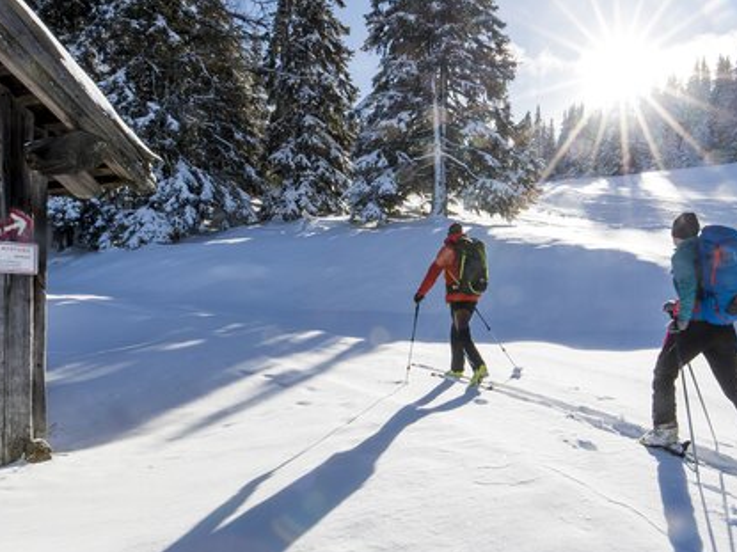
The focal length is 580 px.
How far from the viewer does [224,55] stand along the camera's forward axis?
73.9 feet

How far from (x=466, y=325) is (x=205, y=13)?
1943 centimetres

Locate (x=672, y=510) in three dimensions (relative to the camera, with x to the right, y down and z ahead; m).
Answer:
(1.84, 1.42, 3.26)

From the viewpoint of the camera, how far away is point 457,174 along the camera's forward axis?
18650 millimetres

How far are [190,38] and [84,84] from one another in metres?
18.4

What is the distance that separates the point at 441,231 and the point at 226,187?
10.3m

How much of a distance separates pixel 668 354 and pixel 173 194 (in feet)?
64.9

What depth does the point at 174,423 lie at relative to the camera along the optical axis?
589 centimetres

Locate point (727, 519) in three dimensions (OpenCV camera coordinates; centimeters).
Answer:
(214, 146, 316)

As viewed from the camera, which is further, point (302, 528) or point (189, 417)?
point (189, 417)

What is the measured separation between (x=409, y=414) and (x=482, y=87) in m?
15.0

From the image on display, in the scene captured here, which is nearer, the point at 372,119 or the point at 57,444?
the point at 57,444

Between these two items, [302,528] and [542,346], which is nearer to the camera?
[302,528]

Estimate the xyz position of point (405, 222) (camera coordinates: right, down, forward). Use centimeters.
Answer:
(125, -168, 1810)

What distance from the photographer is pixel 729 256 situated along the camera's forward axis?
396 centimetres

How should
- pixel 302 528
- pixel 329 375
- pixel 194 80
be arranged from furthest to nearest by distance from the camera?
pixel 194 80
pixel 329 375
pixel 302 528

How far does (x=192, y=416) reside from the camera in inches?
238

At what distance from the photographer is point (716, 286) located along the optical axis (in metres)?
3.98

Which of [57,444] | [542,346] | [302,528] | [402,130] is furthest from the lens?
[402,130]

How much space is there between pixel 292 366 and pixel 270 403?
1533 millimetres

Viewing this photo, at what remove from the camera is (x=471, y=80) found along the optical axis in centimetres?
1808

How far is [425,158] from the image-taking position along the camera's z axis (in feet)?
60.0

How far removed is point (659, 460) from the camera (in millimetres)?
4081
